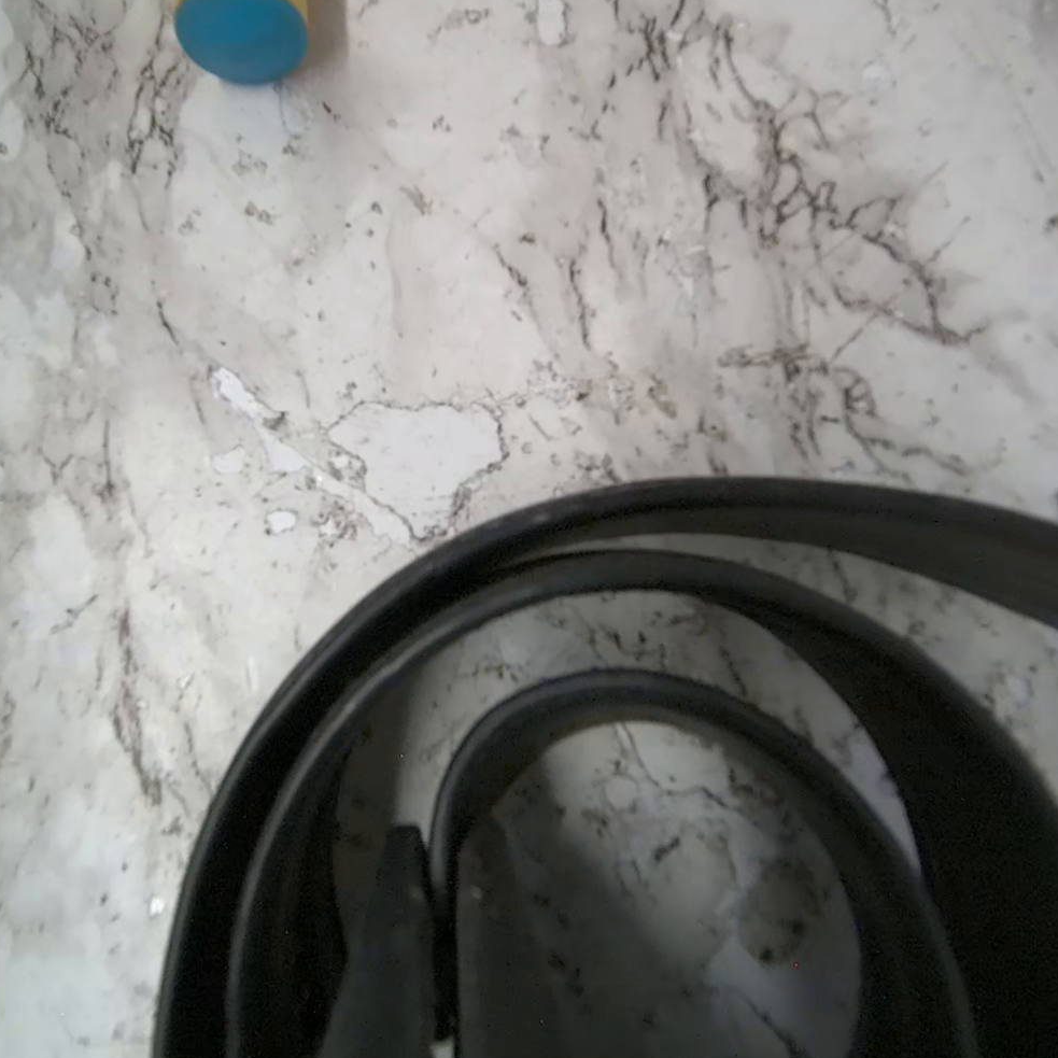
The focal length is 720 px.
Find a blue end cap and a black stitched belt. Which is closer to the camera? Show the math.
Blue end cap: at (236, 24), depth ~ 13.7 cm
Black stitched belt: at (264, 948), depth ~ 10.8 cm
Comparison: 10.8 < 13.7
Closer to the camera: black stitched belt
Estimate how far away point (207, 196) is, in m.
0.147
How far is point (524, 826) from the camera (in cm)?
11.6
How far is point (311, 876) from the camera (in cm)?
11.3
